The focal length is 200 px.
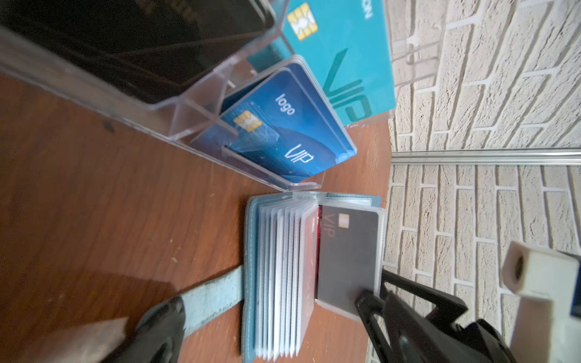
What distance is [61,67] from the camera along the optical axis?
6.0cm

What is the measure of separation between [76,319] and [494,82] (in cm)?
69.8

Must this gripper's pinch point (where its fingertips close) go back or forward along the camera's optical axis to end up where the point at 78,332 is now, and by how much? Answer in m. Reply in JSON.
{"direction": "back", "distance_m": 0.026}

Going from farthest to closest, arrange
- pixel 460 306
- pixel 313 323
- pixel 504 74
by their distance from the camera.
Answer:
pixel 504 74 > pixel 313 323 > pixel 460 306

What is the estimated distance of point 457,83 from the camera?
472 mm

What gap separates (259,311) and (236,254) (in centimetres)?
3.6

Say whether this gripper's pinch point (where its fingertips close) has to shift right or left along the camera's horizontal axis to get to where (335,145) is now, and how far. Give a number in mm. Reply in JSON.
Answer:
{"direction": "right", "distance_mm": 31}

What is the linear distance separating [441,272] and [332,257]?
62.3 cm

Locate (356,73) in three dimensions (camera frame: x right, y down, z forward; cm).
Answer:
(3.6, -5.3, 10.1)

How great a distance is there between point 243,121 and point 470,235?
2.546 ft

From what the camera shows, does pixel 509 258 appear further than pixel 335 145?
Yes

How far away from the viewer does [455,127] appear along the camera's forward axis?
0.588 metres

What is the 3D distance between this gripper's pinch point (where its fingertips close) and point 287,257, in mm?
34

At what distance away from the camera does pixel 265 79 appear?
7.3 centimetres

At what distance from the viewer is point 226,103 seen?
0.264 feet

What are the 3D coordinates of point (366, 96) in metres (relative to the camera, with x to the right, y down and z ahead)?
(0.046, -0.049, 0.115)

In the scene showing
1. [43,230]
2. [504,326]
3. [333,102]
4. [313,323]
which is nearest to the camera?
[43,230]

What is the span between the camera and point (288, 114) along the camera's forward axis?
0.090 m

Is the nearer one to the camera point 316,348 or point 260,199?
point 260,199

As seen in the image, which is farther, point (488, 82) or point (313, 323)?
point (488, 82)

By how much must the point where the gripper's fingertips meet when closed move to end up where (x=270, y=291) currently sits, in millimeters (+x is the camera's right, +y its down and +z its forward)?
(-8, 8, 31)

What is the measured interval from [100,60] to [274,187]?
4.37 inches

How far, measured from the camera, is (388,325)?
8.9 centimetres

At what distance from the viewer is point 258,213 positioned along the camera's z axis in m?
0.127

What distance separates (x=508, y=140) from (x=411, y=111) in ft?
0.935

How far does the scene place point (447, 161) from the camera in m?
0.681

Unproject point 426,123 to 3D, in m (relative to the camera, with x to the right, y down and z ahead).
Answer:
(0.419, -0.181, 0.603)
